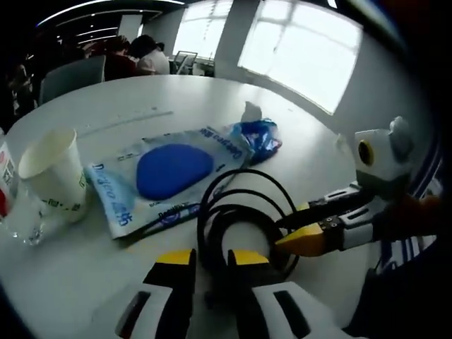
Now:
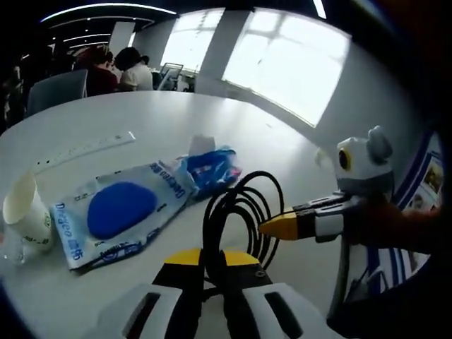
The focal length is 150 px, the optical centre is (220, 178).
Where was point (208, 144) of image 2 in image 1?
[257, 112]
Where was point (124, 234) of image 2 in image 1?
[183, 194]
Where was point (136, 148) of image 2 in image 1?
[179, 117]
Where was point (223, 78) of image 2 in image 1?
[239, 65]
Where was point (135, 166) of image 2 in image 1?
[183, 132]
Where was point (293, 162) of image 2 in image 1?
[321, 141]
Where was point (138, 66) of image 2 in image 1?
[154, 53]
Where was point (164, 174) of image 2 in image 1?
[218, 138]
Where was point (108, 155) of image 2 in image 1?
[148, 122]
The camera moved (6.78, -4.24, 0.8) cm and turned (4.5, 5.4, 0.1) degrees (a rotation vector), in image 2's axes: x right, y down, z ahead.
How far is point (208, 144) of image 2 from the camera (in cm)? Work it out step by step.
Match in image 1: (257, 112)
Lens distortion: too large to triangulate
Depth: about 26.9 cm
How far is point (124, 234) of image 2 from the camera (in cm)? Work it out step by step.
Match in image 1: (183, 194)
Lens distortion: too large to triangulate
Depth: about 15.8 cm
